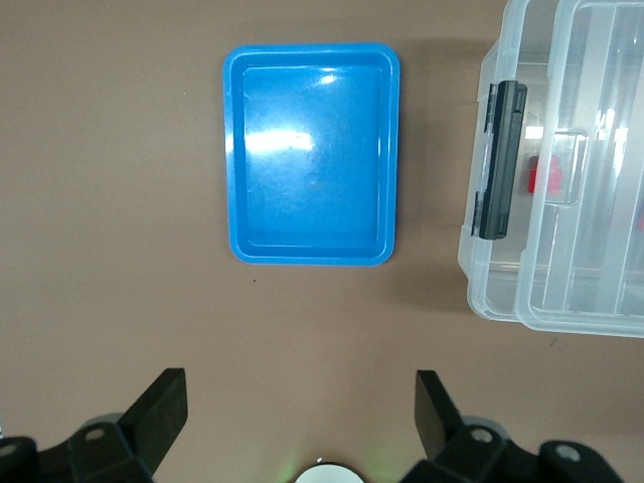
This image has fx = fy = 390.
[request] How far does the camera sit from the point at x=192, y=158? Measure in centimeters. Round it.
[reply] 63 centimeters
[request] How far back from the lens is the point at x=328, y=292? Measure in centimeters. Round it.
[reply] 66 centimeters
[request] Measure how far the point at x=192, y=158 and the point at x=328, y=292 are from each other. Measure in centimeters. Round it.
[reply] 31 centimeters
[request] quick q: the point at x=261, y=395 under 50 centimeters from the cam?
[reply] no
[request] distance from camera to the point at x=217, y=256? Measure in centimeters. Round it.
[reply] 66 centimeters
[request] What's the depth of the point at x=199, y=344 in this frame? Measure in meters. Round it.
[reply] 0.69 meters
